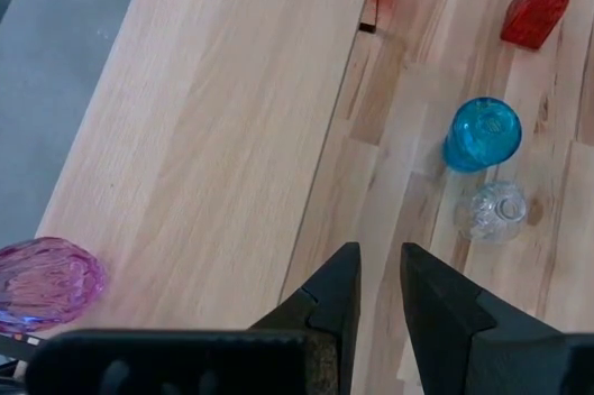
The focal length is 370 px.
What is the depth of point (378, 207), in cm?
42.9
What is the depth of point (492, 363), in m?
0.05
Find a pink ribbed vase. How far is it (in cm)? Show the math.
Position in the image: (46, 273)
Edge pixels: (47, 238), (47, 328)
Apparent span = 328 − 238 = 90 px
Real span ≈ 5.7 cm
Depth = focal length × real span ÷ apparent span = 370 × 5.7 ÷ 90 = 23.4 cm
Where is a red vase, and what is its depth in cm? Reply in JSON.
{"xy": [540, 11], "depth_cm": 41.2}
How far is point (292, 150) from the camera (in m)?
0.29
